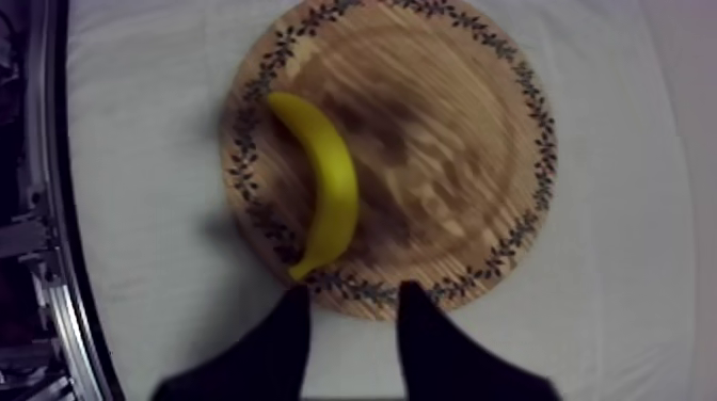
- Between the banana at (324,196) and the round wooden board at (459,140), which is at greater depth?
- The round wooden board
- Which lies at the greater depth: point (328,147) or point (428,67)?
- Point (428,67)
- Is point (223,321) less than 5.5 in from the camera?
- No
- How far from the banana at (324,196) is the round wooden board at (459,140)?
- ~5.3 in
